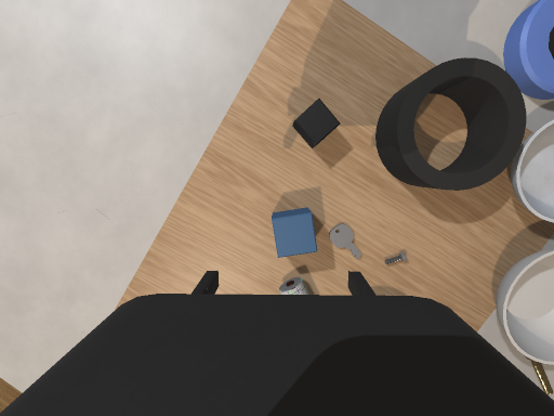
As seen in the photo, which lies farther from the camera: the bowl at column 529, row 306 or the block at column 315, row 124?

The bowl.

Quick one: depth of the bolt at column 395, row 259?

About 274 millimetres.

Along the viewing direction, how far away is the cube at column 293, row 232?

About 239 millimetres.

Is it more than 460 millimetres from the camera to the spot at pixel column 26, row 90? True or false?

False.

i need the depth for the key at column 344, row 238

About 274 millimetres.

Give an estimate of the distance between the bolt at column 395, row 259 and the key at column 344, row 238.

About 56 millimetres.

Depth to the spot at pixel column 382, row 63, please.

About 254 millimetres.

